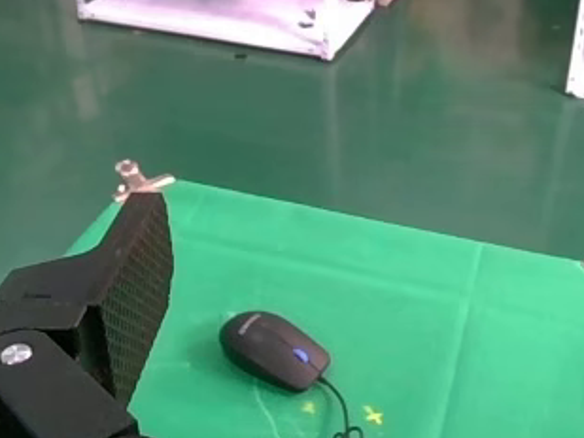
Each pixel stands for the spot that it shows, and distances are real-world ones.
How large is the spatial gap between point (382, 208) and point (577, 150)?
678 millimetres

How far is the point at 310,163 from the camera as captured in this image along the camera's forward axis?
7.773 ft

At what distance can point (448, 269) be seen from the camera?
867 mm

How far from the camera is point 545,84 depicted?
2728 millimetres

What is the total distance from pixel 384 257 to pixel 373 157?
4.999 ft

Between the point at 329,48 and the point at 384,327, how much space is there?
2.16 m

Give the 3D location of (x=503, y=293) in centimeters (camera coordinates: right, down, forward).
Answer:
(22.0, 7.7, 83.7)

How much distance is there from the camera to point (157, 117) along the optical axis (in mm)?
2588

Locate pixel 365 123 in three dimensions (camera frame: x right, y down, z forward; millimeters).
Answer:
(234, -298, 2541)

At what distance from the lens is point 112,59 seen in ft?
9.52

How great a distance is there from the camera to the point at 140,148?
2.45 meters

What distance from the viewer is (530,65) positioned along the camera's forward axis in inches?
112.14

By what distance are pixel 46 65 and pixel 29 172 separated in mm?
651

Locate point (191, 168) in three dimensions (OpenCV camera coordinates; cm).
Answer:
(-27.4, -14.3, 235.9)

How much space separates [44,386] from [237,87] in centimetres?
266.7

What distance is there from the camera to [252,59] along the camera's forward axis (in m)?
2.90

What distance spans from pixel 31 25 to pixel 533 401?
9.227ft

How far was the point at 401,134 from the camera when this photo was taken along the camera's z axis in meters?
2.48
